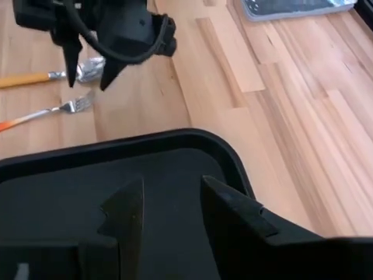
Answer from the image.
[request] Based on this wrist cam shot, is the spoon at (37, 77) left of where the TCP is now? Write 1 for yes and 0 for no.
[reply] 1
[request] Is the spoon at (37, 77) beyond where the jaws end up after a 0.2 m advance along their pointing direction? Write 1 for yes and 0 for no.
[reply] 1
